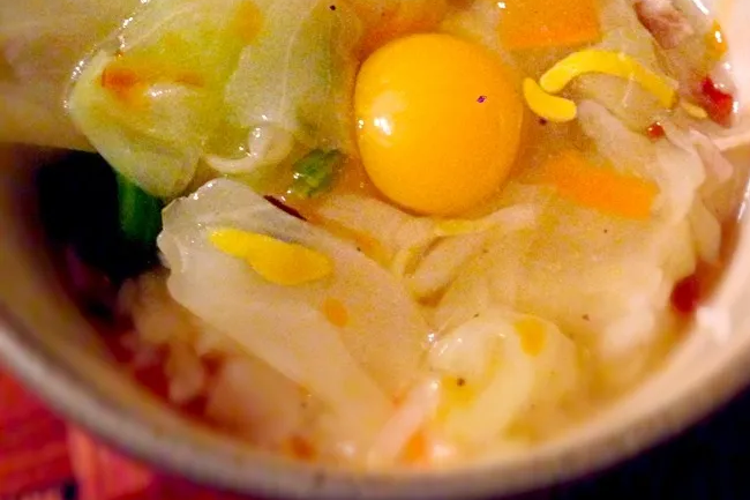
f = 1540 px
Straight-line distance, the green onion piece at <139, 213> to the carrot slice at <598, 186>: 85 millimetres.
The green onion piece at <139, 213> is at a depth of 280 millimetres.
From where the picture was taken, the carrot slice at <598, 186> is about 288 millimetres away.
